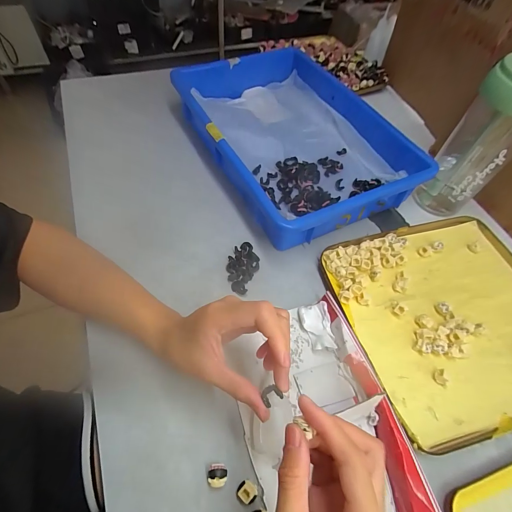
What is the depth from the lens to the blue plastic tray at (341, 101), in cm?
43.3
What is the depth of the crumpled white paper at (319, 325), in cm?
30.9
